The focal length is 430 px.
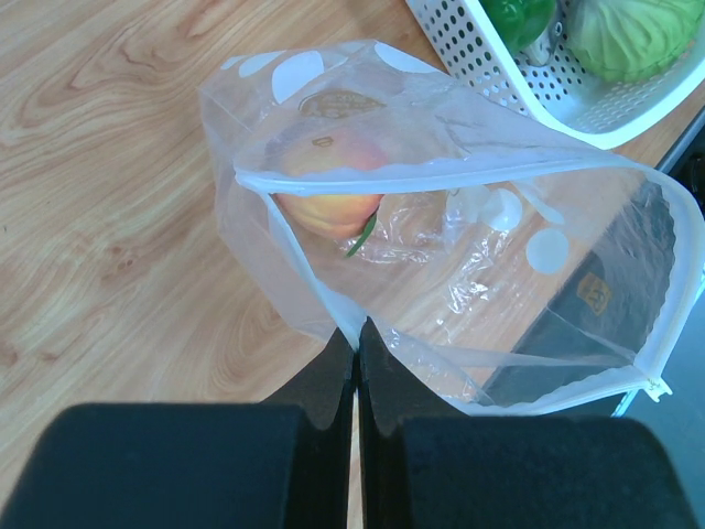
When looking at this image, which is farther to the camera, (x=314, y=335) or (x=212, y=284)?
(x=314, y=335)

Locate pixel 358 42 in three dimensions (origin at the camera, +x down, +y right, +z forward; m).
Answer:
(-0.175, -0.001, 0.333)

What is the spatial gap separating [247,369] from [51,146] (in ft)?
0.636

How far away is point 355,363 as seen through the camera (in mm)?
104

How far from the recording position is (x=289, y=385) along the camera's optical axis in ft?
0.289

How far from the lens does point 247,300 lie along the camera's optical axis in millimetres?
309

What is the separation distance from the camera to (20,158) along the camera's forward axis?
10.47 inches

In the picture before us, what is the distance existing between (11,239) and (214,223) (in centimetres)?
12.1

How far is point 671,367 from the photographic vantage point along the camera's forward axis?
437 millimetres

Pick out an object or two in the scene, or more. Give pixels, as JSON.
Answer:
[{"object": "opened zip-top bag", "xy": [464, 168]}]

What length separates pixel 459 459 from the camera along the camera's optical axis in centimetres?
3.1

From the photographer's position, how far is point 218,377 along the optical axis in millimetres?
301

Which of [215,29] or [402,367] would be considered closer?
[402,367]

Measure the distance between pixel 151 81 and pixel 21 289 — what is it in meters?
0.159

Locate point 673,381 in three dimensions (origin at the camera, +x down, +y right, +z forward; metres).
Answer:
(0.118, 0.323, 0.438)

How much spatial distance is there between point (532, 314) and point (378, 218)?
6.59 inches

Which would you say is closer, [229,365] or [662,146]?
[229,365]

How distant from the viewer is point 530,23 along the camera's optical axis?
29.2 centimetres
